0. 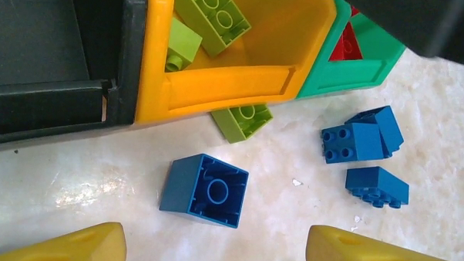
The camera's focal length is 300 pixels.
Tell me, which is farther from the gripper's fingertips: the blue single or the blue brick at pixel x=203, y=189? The blue single
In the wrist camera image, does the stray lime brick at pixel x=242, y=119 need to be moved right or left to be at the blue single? Right
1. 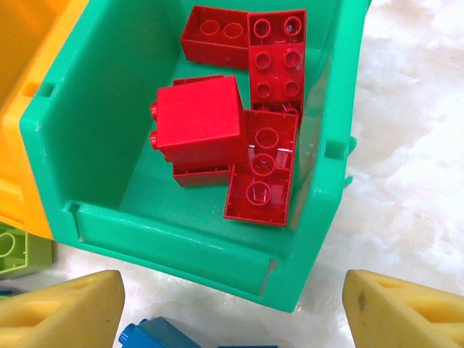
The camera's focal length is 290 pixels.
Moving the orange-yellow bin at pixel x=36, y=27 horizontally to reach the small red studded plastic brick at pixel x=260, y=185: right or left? Right
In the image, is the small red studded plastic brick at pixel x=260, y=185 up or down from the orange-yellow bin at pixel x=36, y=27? Down
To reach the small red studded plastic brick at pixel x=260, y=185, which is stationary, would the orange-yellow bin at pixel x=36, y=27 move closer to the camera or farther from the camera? Closer
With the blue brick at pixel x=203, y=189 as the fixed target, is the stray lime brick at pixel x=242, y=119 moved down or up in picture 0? Down
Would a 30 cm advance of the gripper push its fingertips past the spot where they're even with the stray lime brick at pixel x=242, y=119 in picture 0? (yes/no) Yes
